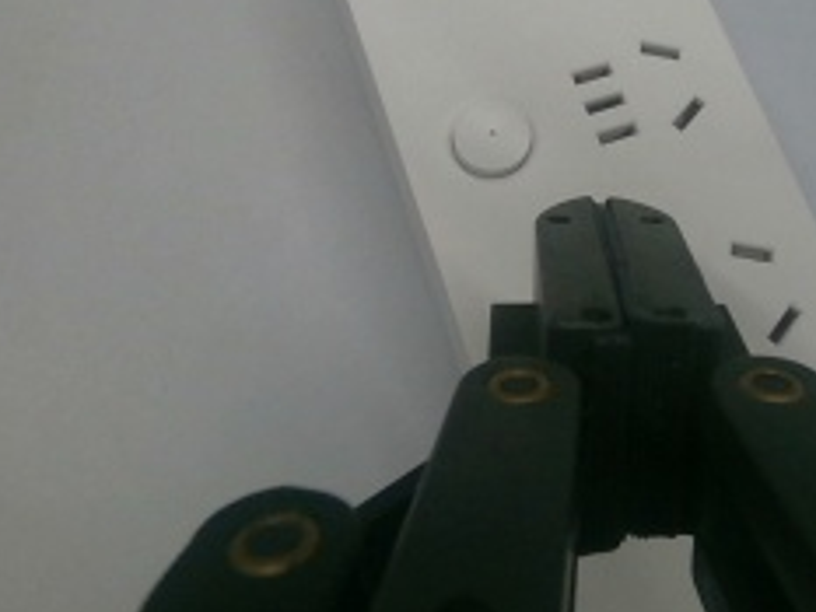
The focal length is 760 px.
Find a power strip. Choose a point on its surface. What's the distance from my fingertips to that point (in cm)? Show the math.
Where the fingertips would meet: pixel (576, 271), depth ≈ 11.2 cm
Power strip: pixel (558, 78), depth ≈ 13.9 cm
Ahead = object depth − fingertip depth = 13.9 − 11.2 = 2.7 cm
Right of the fingertips ≈ -0.1 cm
Down from the fingertips ≈ -3.3 cm
Total distance = √(ahead² + right² + down²) = √(2.7² + (-0.1)² + (-3.3)²) = 4.3 cm
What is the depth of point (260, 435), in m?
0.148
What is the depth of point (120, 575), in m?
0.139
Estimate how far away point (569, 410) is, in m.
0.069
